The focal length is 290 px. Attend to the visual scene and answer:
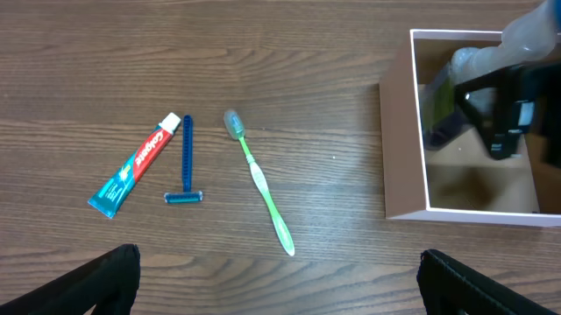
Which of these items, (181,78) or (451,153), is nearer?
(451,153)

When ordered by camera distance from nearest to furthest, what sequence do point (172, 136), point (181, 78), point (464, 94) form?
1. point (464, 94)
2. point (172, 136)
3. point (181, 78)

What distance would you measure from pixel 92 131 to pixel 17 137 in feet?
0.327

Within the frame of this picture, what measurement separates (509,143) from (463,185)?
0.547 feet

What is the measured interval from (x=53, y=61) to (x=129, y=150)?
0.190 metres

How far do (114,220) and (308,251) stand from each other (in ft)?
0.774

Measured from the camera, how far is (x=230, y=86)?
392 mm

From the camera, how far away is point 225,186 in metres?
0.351

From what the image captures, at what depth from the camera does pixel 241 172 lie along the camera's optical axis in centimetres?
35.6

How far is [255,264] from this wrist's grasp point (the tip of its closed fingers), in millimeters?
248

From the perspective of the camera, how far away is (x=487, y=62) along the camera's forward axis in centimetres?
23.8

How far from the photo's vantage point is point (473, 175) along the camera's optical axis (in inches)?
13.77

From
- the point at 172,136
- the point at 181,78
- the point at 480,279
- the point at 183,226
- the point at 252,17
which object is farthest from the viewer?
the point at 252,17

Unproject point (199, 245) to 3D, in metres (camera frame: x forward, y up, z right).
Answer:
(0.332, -0.102, -0.096)

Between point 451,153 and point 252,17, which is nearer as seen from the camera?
point 451,153

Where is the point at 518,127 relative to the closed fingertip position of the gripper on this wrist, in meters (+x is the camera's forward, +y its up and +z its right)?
(0.093, 0.055, 0.160)

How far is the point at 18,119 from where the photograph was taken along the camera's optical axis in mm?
382

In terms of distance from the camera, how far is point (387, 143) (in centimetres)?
34.1

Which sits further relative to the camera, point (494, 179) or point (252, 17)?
point (252, 17)

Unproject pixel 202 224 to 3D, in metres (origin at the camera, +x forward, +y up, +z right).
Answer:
(0.338, -0.079, -0.095)

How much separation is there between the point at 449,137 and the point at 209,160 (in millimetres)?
285

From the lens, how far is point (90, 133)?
1.229ft

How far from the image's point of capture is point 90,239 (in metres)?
0.335

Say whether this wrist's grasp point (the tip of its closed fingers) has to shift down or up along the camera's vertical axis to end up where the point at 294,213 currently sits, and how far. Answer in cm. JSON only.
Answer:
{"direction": "down", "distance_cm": 3.3}

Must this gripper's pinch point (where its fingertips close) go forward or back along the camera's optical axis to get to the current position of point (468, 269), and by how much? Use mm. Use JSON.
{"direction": "back", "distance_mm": 19}

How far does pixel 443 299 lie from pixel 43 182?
44.4 centimetres

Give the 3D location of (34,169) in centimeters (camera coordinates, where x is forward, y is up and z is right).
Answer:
(36.2, -1.4, -31.7)
